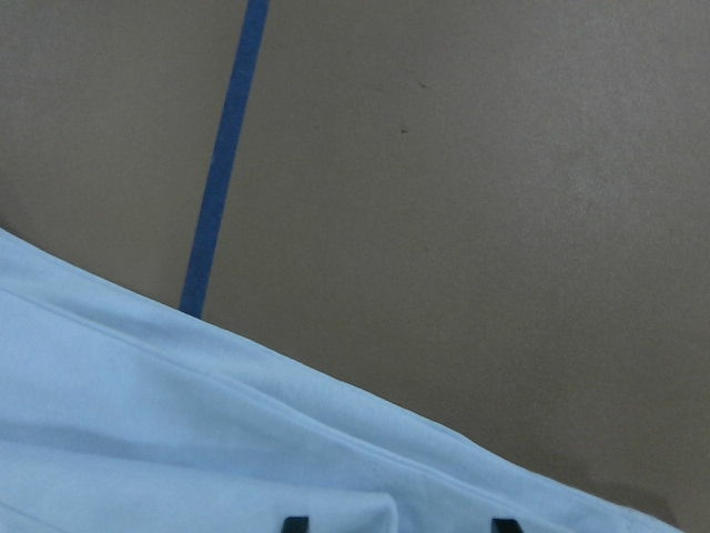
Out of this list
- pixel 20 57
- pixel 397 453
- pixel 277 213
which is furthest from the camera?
pixel 20 57

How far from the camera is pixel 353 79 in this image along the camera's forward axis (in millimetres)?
218

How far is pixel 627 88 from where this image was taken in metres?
0.20

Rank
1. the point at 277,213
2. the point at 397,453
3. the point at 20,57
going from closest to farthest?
the point at 397,453 → the point at 277,213 → the point at 20,57

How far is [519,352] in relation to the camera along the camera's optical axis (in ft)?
0.63

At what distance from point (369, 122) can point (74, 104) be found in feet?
0.44

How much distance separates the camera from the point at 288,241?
209mm

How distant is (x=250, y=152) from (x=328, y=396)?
4.18 inches

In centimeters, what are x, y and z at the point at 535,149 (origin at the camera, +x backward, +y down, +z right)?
(-20.4, -4.6, 7.1)

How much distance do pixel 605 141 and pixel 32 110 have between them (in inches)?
9.76

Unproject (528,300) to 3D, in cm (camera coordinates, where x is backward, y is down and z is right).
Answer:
(-19.4, 1.3, 6.5)

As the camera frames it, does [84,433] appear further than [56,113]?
No

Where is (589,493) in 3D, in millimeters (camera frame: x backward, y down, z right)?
(-180, 81, 82)

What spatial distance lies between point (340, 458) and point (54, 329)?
126 millimetres

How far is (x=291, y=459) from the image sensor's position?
19.0cm

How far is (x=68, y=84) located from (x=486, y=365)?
22.0 cm

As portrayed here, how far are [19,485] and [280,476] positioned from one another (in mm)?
105

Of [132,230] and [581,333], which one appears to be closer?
[581,333]

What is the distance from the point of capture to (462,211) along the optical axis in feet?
0.67

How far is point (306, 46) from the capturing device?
223 millimetres

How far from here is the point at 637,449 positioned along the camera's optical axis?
0.595 ft

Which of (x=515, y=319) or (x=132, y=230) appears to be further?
(x=132, y=230)

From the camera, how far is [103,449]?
199 mm
